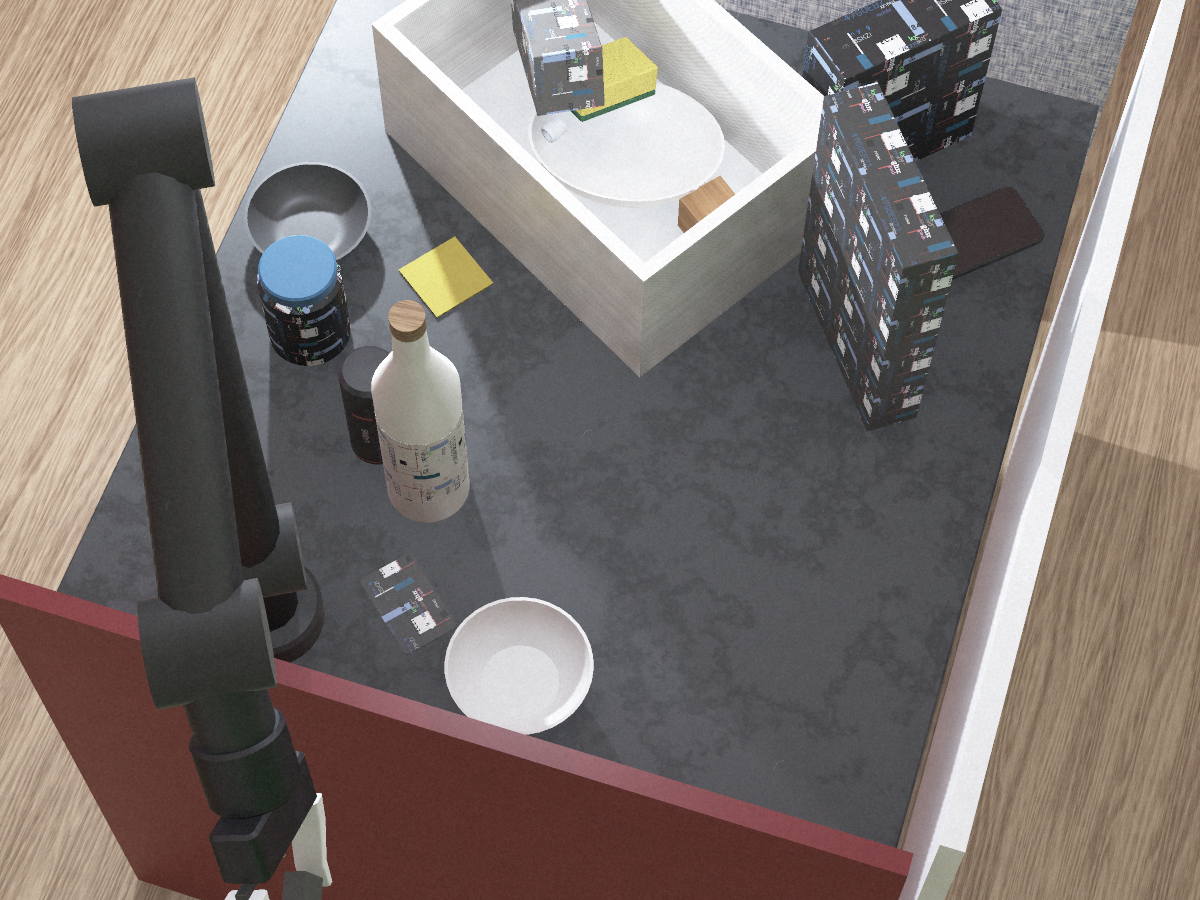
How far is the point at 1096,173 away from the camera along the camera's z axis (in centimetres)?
313.7

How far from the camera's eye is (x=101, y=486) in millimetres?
2909

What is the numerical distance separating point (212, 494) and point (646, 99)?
36.30 inches

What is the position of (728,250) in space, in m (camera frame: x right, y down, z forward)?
(0.118, -0.183, 2.168)

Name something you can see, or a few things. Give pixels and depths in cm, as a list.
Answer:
- box (911, 63): 218.5 cm

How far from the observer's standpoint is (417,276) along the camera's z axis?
228.0 centimetres

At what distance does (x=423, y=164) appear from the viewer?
2.337 m

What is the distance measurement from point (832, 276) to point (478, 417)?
35.4 centimetres

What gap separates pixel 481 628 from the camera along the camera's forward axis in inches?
81.98

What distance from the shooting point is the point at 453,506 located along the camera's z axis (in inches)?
84.67

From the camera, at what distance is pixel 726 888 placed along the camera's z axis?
2042 millimetres

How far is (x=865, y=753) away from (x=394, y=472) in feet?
1.580

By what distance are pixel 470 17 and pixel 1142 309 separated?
3.714 feet

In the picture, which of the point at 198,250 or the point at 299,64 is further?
the point at 299,64

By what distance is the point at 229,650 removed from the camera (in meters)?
1.568

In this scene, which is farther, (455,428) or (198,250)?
(455,428)

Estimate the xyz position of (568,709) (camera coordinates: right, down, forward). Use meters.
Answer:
(-0.027, 0.225, 2.043)

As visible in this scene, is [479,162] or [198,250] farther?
[479,162]
